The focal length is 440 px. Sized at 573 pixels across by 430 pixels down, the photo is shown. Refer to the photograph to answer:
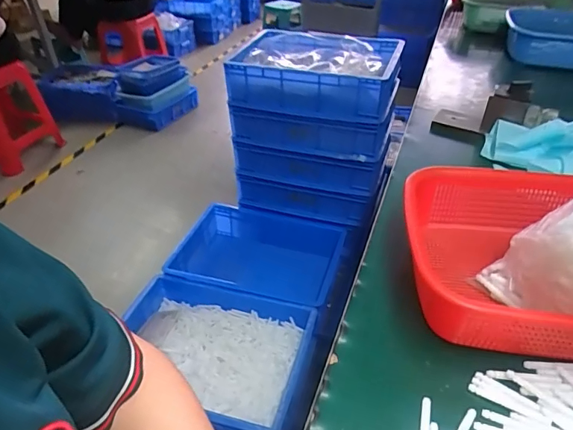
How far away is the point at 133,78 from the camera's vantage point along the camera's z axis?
227.4cm

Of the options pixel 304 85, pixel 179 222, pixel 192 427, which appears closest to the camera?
pixel 192 427

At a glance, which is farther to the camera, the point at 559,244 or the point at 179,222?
the point at 179,222

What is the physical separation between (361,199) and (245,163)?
334 millimetres

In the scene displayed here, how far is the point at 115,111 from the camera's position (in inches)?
88.61

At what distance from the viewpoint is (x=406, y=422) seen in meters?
0.337

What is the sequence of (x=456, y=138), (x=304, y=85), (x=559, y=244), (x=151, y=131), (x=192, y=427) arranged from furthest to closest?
(x=151, y=131)
(x=304, y=85)
(x=456, y=138)
(x=559, y=244)
(x=192, y=427)

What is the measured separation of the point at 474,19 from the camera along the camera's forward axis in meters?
1.100

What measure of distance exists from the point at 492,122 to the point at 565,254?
0.390 metres

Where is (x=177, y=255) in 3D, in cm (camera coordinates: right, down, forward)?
(-28.3, 10.5, 114.9)

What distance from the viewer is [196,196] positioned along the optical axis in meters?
2.170

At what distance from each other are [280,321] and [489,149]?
58.1cm

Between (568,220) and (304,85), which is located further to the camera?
(304,85)

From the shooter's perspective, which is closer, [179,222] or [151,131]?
[179,222]

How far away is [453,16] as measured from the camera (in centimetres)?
118.6

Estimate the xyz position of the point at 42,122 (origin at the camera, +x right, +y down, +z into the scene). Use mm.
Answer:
(-1129, -431, 2054)

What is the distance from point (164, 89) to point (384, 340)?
2157mm

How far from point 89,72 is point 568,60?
2233mm

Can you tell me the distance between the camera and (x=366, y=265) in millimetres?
468

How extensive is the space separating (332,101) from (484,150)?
18.25 inches

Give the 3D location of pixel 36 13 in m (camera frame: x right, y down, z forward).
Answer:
(-1.353, -1.094, 2.402)

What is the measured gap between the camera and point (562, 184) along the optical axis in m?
0.470

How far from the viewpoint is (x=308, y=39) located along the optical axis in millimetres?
1249
